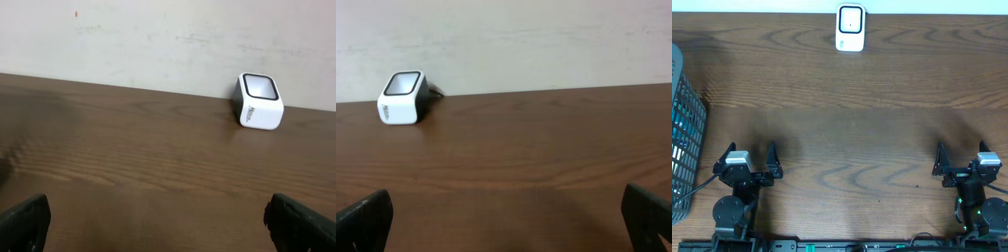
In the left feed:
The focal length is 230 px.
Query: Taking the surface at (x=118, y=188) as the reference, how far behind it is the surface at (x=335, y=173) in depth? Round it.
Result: approximately 4 in
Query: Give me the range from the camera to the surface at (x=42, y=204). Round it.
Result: approximately 4 in
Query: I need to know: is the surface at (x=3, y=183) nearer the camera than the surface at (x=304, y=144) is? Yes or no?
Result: yes
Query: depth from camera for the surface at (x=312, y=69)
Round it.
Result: approximately 23 in
